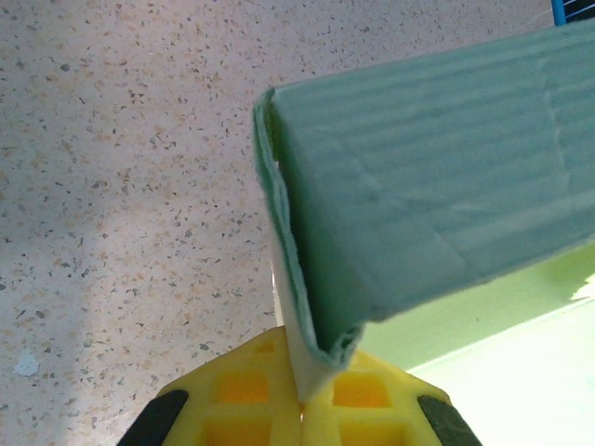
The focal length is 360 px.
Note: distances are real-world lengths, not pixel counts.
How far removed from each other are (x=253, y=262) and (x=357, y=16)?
0.20 m

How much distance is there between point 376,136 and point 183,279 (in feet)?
0.49

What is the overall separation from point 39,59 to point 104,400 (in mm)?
148

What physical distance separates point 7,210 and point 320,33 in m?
0.20

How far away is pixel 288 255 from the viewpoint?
0.180 ft

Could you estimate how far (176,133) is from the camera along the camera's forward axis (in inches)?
7.14

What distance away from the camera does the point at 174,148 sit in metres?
0.18

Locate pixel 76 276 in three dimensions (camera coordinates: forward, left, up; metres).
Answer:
(0.153, 0.094, -0.023)

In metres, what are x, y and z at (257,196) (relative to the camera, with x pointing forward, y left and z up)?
(0.207, 0.022, 0.015)

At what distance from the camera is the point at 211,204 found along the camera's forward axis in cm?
19.0

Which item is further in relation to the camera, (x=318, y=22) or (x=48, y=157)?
(x=318, y=22)

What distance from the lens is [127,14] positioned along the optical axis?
17.1 cm

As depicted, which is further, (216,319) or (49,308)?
(216,319)

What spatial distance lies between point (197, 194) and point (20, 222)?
0.245ft

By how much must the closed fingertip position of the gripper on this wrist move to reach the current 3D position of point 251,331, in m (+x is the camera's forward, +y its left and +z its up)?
(0.107, 0.027, -0.026)

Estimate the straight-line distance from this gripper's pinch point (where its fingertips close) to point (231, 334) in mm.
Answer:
109

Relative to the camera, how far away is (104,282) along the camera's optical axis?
0.523ft

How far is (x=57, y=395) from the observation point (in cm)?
14.7

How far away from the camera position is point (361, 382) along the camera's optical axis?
7.0 centimetres

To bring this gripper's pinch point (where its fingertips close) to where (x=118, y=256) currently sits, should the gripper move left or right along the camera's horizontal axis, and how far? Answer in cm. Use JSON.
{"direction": "left", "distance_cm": 8.2}

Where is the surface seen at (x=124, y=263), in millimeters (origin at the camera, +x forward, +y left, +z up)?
(164, 79, -19)

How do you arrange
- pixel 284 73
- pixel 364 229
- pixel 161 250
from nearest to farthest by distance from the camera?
1. pixel 364 229
2. pixel 161 250
3. pixel 284 73

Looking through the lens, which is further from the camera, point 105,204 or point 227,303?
point 227,303

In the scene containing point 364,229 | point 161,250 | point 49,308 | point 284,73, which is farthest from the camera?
point 284,73

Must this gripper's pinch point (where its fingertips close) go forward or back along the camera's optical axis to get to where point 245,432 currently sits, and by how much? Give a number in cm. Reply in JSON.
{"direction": "back", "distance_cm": 3.4}

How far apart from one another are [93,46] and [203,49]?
5.3cm

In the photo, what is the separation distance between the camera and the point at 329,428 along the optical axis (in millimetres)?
54
